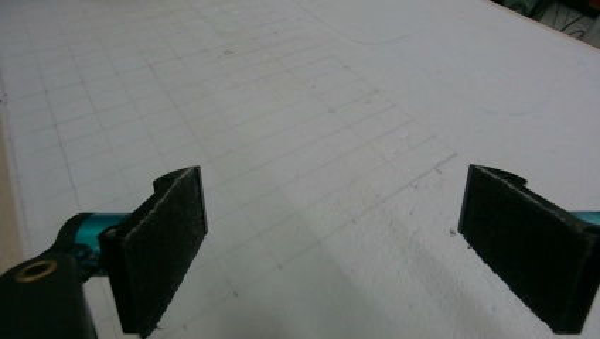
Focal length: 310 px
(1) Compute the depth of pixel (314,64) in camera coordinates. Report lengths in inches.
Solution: 10.4
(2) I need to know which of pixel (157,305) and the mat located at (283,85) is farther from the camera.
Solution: mat located at (283,85)
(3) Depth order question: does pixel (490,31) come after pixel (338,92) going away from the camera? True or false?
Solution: True
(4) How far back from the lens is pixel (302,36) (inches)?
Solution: 11.6
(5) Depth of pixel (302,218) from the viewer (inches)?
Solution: 6.6
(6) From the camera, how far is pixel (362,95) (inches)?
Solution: 9.5
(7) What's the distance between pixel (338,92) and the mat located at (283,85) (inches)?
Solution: 1.7
